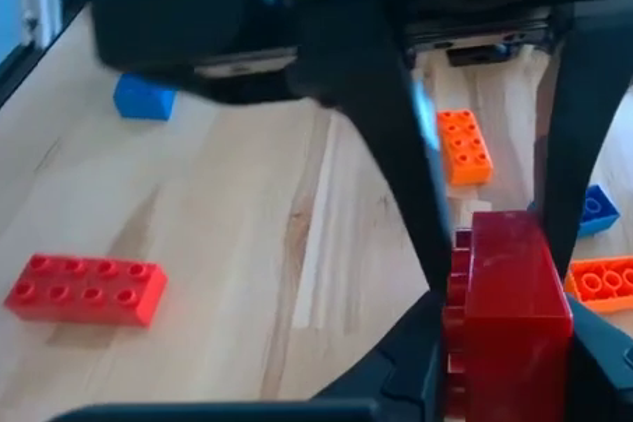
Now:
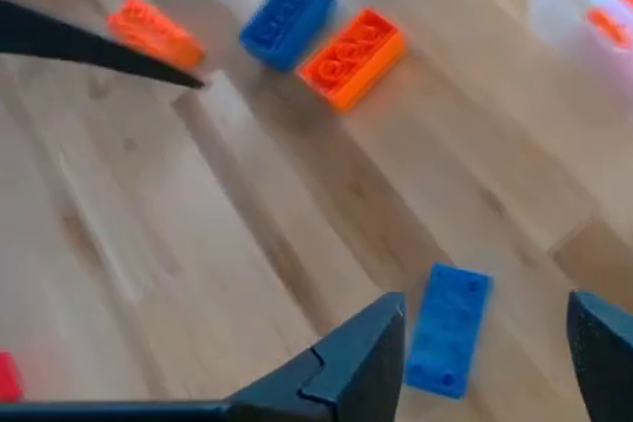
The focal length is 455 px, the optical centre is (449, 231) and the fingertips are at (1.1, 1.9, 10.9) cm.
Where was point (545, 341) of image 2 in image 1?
out of view
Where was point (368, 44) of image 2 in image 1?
[629, 284]
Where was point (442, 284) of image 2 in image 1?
out of view
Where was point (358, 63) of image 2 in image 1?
[615, 293]
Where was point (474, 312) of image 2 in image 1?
out of view
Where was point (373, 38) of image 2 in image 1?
out of view
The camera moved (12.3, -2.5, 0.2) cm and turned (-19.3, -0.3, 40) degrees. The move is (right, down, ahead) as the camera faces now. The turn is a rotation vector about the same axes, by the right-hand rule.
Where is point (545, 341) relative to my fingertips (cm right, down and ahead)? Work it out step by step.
Match in image 1: out of view, so can't triangulate
Depth ~ 24.4 cm
Right of the camera = (x - centre x) * depth / focal length = (545 - 449) * 24.4 / 455 = 5.1 cm
Down from the camera = (y - centre y) * depth / focal length = (341 - 231) * 24.4 / 455 = 5.9 cm
From the fingertips = (right, down, depth) - fingertips = (5.1, 5.9, 24.4) - (1.1, 1.9, 10.9) = (4.0, 4.0, 13.5) cm
Would the fingertips close on that exact spot? no
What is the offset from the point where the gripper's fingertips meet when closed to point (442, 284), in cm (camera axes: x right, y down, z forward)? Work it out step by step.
Match in image 1: out of view, so can't triangulate
Depth ~ 23.9 cm
Right of the camera = (x - centre x) * depth / focal length = (442 - 449) * 23.9 / 455 = -0.4 cm
Down from the camera = (y - centre y) * depth / focal length = (284 - 231) * 23.9 / 455 = 2.8 cm
From the fingertips = (right, down, depth) - fingertips = (-0.4, 2.8, 23.9) - (1.1, 1.9, 10.9) = (-1.5, 0.9, 13.0) cm
Would the fingertips close on that exact spot? no
